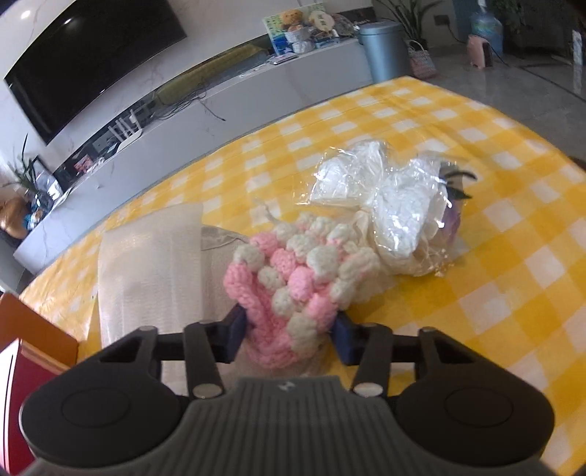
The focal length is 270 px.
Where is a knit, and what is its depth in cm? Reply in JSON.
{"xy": [297, 278], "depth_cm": 11.7}
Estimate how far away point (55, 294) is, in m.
0.318
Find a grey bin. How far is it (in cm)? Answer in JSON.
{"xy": [381, 51], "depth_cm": 105.8}
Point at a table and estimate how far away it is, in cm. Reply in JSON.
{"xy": [494, 256], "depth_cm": 13.5}
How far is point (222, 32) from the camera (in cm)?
116.1
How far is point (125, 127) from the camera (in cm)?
134.5
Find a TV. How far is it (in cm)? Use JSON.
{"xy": [92, 62], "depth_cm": 96.4}
